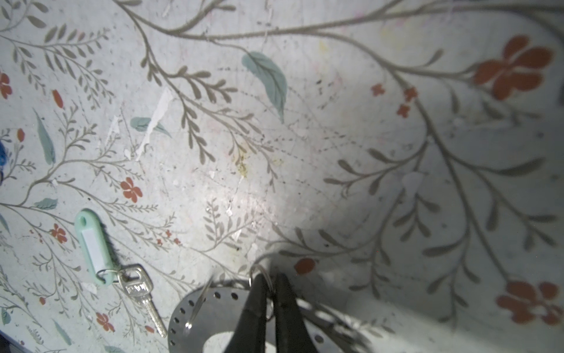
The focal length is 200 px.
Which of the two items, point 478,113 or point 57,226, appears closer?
point 478,113

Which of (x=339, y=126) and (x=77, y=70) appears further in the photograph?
(x=77, y=70)

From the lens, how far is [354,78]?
0.068 meters

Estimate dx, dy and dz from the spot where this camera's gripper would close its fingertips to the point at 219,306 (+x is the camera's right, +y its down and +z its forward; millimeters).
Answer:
(-28, 20, 16)

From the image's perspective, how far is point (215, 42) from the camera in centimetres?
7.9

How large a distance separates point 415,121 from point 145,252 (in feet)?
0.497

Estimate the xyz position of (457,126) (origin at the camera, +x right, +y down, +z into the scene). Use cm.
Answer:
(6.0, -1.3, 6.4)

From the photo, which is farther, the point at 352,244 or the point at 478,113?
the point at 352,244

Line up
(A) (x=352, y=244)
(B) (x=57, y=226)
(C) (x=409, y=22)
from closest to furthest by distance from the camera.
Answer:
(C) (x=409, y=22), (A) (x=352, y=244), (B) (x=57, y=226)

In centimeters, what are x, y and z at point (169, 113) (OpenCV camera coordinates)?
(-4.8, -2.5, 9.3)

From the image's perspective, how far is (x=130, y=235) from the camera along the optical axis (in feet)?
0.401

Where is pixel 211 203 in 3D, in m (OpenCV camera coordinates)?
(-0.030, 0.015, 0.099)

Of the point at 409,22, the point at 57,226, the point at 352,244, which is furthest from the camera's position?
the point at 57,226

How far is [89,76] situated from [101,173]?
49 mm

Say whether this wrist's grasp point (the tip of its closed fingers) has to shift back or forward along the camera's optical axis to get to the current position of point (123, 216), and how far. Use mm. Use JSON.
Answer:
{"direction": "forward", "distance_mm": 25}

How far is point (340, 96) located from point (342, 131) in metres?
0.012

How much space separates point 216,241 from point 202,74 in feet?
0.247

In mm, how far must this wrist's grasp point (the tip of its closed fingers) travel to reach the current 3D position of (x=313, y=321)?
30

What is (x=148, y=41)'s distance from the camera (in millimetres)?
87

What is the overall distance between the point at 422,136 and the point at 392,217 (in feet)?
0.097

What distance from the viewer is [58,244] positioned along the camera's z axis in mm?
149

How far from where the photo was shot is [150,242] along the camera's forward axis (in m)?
0.119

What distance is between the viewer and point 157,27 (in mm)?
84

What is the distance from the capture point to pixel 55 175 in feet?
0.422

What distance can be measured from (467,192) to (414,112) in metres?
0.032

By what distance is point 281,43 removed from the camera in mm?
72

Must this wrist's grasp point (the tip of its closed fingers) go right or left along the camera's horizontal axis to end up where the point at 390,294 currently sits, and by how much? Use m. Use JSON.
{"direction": "right", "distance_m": 0.052}
